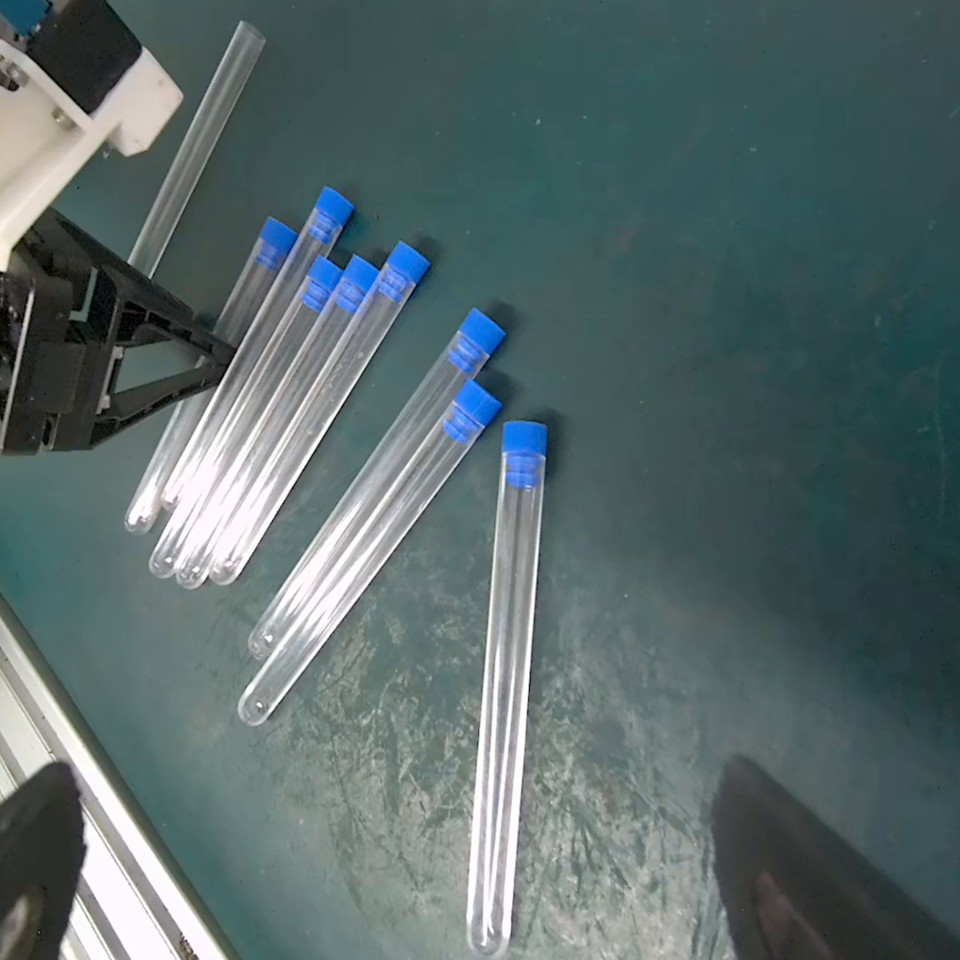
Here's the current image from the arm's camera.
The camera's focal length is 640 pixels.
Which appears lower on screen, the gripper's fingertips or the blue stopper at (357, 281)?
The gripper's fingertips
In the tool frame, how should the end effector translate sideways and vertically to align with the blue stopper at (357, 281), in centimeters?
Left: 1.4 centimeters, up: 2.2 centimeters
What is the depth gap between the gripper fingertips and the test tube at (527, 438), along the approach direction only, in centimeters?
13.4 centimeters
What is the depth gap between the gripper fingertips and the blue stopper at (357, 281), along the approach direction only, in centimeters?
21.2 centimeters
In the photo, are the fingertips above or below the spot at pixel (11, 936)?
Above
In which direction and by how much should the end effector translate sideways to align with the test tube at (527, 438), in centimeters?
Right: 4.7 centimeters
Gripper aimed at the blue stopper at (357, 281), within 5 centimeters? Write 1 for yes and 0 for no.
1
